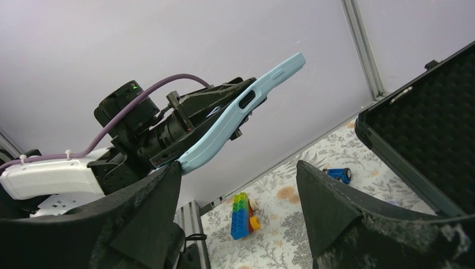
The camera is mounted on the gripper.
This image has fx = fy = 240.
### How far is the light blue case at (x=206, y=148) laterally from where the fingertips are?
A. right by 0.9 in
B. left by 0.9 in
B.

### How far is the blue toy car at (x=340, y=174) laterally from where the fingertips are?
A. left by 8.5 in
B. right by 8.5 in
B.

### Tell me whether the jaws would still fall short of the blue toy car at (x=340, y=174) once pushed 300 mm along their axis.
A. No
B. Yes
A.

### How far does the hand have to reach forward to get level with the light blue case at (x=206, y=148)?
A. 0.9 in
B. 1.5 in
A.

